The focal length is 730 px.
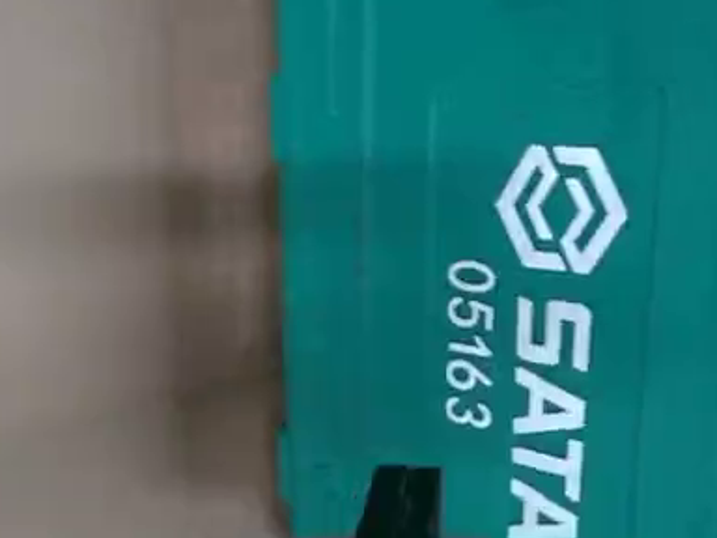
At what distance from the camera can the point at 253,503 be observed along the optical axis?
382 millimetres

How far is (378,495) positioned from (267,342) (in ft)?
0.787

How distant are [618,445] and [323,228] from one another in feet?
0.439

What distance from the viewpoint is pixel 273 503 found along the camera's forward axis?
390 mm

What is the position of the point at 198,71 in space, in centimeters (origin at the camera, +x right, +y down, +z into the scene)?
(-6.9, -8.7, 32.9)

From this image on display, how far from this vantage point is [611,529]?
8.28 inches

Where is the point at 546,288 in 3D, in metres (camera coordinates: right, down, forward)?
(0.057, 0.006, 0.214)

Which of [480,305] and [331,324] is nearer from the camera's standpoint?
[480,305]

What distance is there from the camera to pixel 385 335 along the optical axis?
265 millimetres

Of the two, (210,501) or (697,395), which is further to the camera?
(210,501)

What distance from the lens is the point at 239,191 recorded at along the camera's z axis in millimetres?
349

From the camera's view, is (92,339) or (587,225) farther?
(92,339)

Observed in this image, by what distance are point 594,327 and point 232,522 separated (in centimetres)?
24.5

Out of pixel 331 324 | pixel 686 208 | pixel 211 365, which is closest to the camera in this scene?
pixel 686 208

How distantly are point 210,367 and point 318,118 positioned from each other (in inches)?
5.74

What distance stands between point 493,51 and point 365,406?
0.466ft

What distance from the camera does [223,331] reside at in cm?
35.7

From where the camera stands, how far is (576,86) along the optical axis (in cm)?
19.3

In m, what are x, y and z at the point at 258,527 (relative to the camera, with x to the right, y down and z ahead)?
(-0.051, 0.135, 0.387)

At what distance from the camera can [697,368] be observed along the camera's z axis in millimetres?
187

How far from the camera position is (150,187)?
12.85 inches

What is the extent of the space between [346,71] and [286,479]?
0.580 feet

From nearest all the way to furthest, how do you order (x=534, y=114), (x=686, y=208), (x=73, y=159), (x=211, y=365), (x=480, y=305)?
1. (x=686, y=208)
2. (x=534, y=114)
3. (x=480, y=305)
4. (x=73, y=159)
5. (x=211, y=365)
